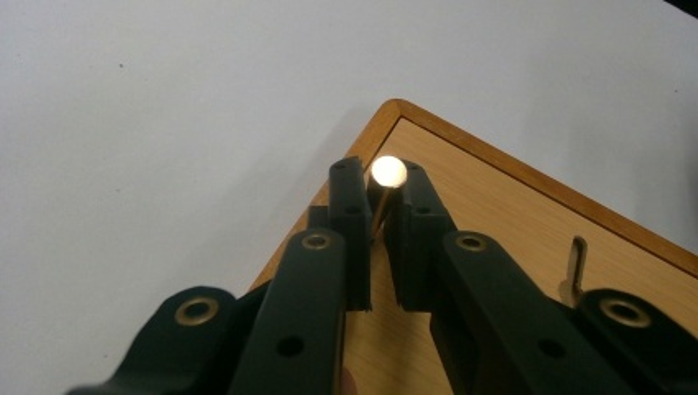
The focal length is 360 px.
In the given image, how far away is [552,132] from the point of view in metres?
0.186

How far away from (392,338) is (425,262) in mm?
23

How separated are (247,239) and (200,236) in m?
0.016

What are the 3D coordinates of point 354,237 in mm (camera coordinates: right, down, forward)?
(1, 9, 80)

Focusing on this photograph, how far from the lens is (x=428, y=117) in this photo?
0.430 ft

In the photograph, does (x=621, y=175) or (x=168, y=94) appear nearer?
(x=168, y=94)

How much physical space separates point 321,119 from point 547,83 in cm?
14.1

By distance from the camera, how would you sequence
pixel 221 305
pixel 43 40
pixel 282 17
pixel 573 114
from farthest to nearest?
pixel 573 114, pixel 282 17, pixel 43 40, pixel 221 305

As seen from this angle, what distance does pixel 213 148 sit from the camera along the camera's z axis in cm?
13.5

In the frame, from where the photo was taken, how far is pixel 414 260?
3.12 inches

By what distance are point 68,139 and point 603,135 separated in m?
0.250

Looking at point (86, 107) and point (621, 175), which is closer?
point (86, 107)

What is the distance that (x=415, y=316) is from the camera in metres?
0.092

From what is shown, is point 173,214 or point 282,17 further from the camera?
point 282,17

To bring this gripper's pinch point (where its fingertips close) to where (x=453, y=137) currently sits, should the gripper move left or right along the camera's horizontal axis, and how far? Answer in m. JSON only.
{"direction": "right", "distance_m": 0.032}

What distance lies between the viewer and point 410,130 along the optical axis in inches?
4.92

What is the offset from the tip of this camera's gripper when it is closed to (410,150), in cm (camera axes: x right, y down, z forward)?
(1.6, -1.1, 1.2)

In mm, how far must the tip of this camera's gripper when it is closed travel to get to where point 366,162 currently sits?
9

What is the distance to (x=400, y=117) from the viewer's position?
0.129 m

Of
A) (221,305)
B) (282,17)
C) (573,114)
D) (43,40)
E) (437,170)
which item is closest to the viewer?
(221,305)

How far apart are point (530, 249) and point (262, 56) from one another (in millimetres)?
135

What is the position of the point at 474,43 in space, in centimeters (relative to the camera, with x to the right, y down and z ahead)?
(7.2, -8.9, 20.5)

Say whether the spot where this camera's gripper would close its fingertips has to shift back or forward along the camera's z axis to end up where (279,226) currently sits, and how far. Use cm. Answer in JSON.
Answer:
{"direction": "forward", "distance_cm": 2.0}

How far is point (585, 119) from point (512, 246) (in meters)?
0.135

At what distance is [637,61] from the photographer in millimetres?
243

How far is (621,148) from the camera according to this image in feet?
0.639

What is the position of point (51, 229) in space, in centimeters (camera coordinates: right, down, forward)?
(-9.1, 1.0, 10.9)
